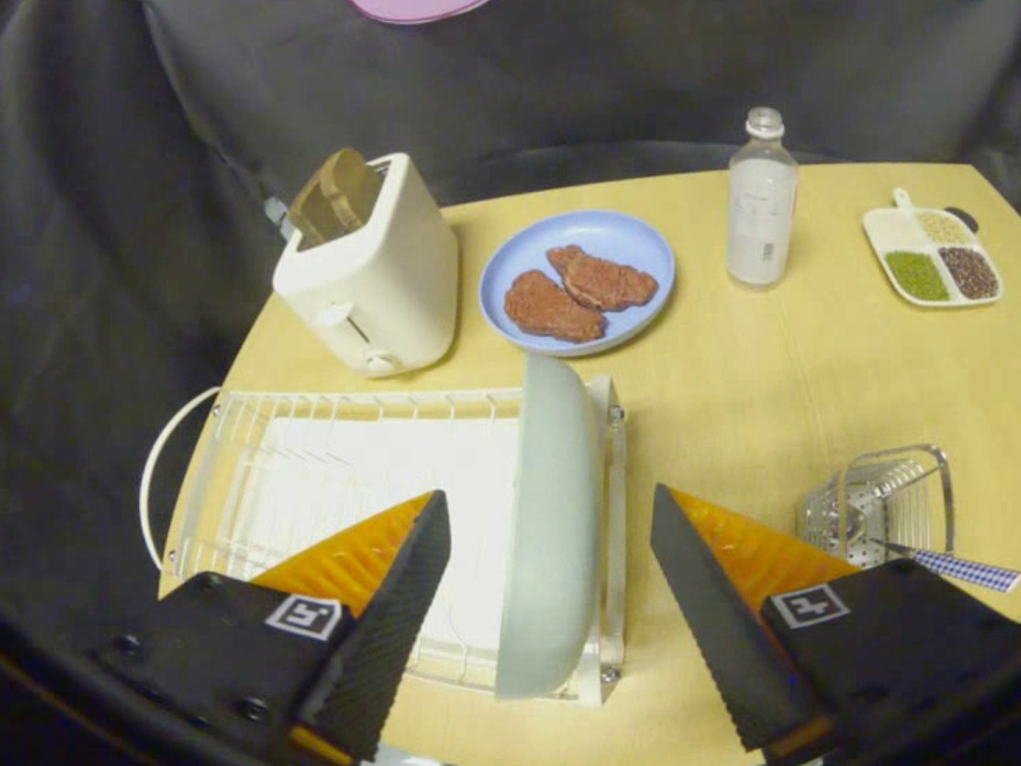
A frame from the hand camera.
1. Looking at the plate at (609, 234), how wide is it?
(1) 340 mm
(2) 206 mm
(2)
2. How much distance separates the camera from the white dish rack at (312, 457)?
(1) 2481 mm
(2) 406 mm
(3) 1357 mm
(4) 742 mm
(2)
